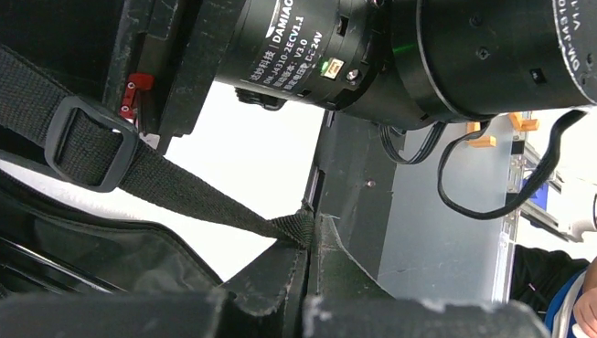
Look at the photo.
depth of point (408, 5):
13.7 centimeters.
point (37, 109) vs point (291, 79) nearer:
Point (37, 109).
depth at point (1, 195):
29.7 centimeters.
